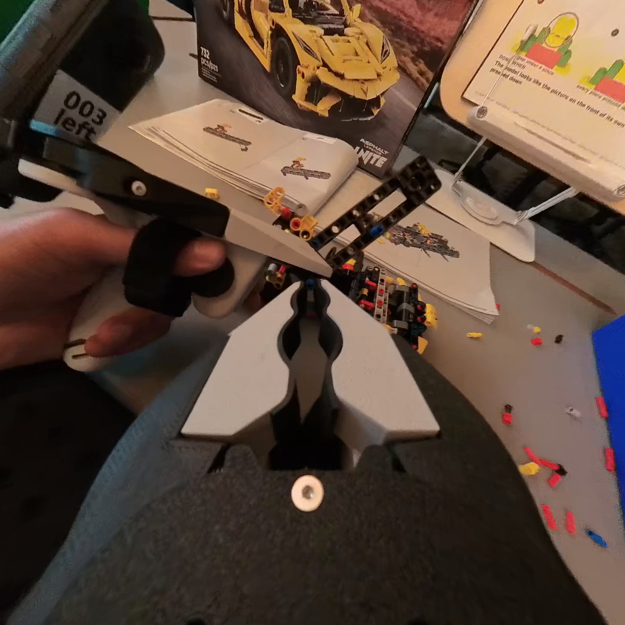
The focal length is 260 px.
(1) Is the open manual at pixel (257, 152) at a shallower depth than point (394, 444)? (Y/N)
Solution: N
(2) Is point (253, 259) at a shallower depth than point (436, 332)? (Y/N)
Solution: Y
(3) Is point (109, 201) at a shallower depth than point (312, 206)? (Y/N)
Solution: Y
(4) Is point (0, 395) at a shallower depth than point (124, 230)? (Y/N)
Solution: N
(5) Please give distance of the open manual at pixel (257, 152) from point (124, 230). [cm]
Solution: around 33.1 cm
